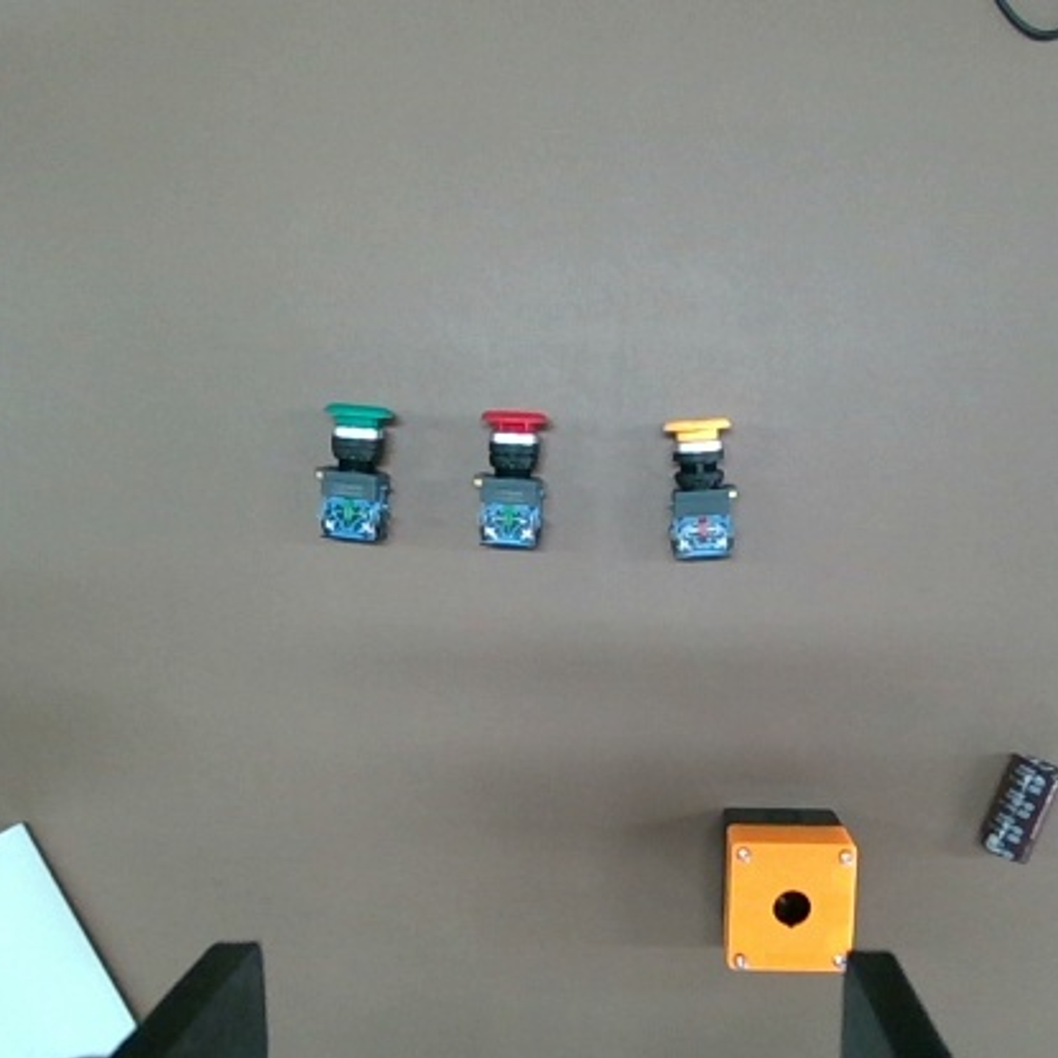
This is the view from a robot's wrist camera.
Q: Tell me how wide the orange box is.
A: 0.073 metres
